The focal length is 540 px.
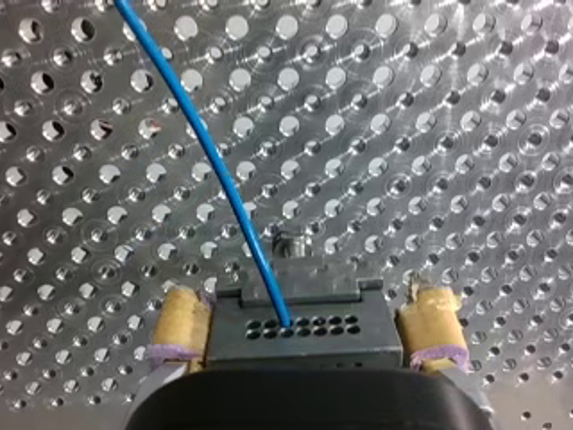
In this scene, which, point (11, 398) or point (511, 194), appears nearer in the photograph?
point (511, 194)

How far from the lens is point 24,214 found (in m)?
0.248

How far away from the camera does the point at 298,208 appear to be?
25.2 centimetres

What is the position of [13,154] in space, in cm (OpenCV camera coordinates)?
(-11.7, -2.6, 23.6)

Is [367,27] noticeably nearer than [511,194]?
Yes

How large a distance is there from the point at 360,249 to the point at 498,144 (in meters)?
0.080

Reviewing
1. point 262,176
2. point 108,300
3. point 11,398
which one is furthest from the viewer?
point 11,398

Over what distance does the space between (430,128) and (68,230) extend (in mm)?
171

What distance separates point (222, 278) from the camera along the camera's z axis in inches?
10.47

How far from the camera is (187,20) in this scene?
0.216 m

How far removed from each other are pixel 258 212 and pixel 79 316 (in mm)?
106

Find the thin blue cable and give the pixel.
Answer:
[219, 176]

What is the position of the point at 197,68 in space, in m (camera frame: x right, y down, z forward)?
(-0.036, -0.060, 0.224)

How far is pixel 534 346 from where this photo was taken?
294 millimetres

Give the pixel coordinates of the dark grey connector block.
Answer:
[342,344]

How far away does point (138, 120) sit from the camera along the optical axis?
23.2 cm

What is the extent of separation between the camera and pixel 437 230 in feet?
0.852

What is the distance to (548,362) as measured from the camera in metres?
0.300

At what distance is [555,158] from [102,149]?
0.203m
